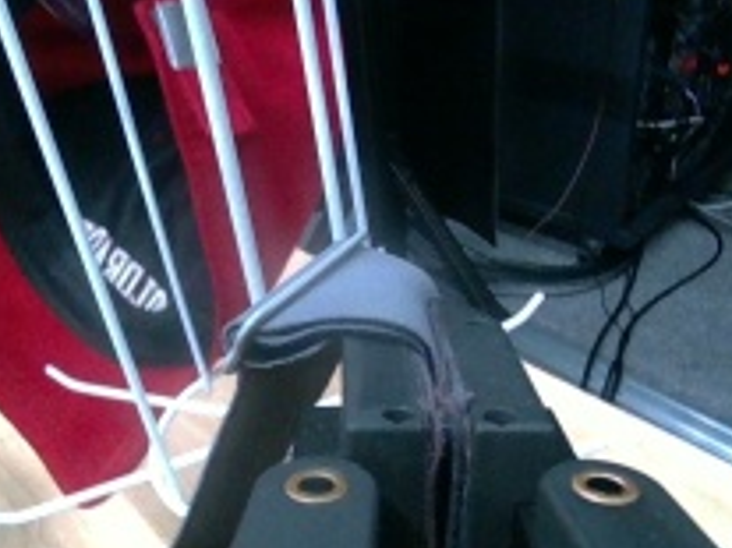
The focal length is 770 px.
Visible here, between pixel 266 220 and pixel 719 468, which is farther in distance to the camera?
pixel 719 468

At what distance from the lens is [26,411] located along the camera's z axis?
1.252 feet

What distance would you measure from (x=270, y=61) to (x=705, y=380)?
54.55 inches

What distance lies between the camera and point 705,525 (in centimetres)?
46.1

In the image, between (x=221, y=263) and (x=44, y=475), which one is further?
(x=44, y=475)

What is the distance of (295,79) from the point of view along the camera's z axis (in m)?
0.29

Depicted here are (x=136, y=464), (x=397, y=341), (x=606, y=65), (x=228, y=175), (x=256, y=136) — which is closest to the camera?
(x=397, y=341)

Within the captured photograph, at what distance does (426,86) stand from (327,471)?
60.91 inches

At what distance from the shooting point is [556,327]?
1.64 meters

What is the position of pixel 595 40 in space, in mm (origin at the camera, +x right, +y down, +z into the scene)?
(453, -460, 1576)

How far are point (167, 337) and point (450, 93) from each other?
4.134ft

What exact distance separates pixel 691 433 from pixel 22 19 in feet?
4.25

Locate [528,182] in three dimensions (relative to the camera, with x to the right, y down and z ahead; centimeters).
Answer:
(38.1, -21.4, 185.4)

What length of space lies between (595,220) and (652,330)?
0.29m

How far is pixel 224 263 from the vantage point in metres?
0.32

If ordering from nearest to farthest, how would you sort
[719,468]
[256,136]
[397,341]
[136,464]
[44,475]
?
1. [397,341]
2. [256,136]
3. [136,464]
4. [719,468]
5. [44,475]

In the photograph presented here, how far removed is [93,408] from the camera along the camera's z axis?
14.81 inches

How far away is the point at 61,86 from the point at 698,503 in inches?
16.98

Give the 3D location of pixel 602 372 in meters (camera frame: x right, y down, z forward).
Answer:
(0.457, 0.194, 1.498)

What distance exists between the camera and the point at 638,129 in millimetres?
1646

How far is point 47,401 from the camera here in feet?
1.24

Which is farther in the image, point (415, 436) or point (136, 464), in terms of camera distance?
point (136, 464)

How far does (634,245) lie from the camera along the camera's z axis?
1828mm
